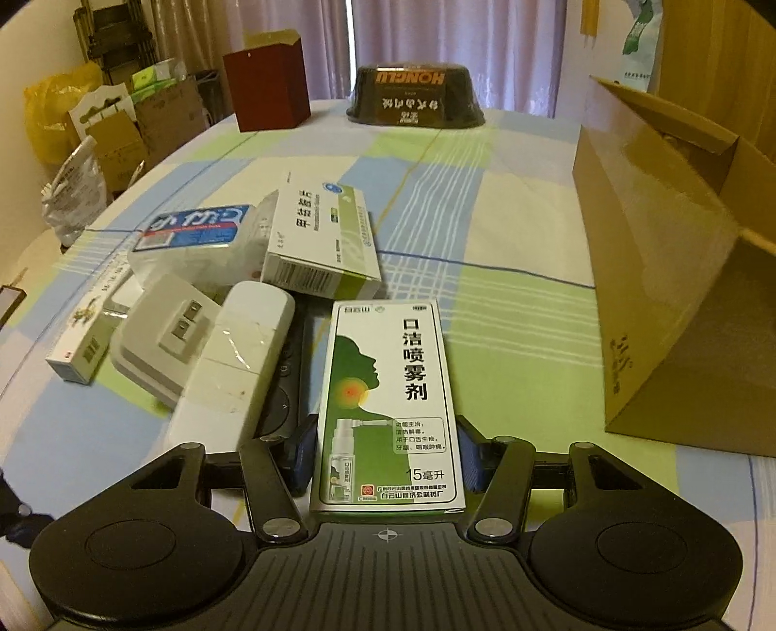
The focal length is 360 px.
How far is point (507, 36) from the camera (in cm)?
92.8
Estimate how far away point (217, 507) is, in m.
0.144
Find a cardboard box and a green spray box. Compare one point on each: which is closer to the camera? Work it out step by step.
Cardboard box: pixel (267, 82), depth ≈ 41.8 cm
Green spray box: pixel (386, 454), depth ≈ 12.0 cm
Comparison: 12.0 < 41.8
Closer to the camera: green spray box
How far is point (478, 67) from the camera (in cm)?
106.8
